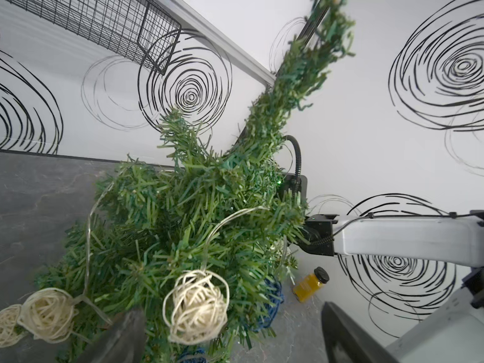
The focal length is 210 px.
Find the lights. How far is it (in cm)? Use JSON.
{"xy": [197, 309], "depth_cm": 10.7}
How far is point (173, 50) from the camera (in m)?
0.564
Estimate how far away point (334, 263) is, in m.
0.704
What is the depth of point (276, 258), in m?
0.170
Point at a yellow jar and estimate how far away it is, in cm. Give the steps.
Position in the image: (311, 282)
Endpoints: (296, 297), (326, 271)
Span in pixels = √((326 - 296)² + (297 - 271)²) = 40 px
Real span ≈ 11.2 cm
Distance from the camera = focal length × real span / span in pixels = 210 × 11.2 / 40 = 58.8 cm
